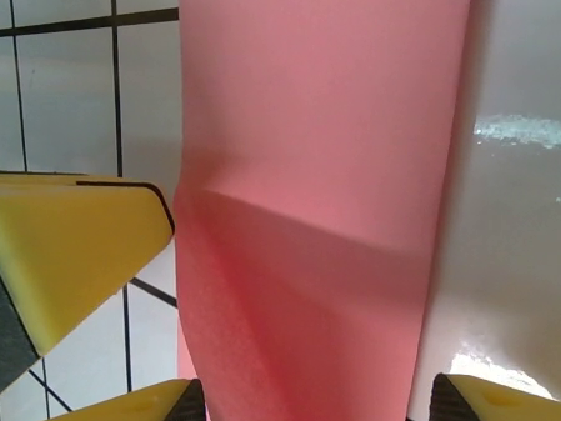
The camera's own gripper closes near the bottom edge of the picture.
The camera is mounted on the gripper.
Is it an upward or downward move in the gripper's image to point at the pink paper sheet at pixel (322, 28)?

The gripper should go up.

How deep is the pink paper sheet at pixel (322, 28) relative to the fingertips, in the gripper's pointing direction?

6cm in the pointing direction.

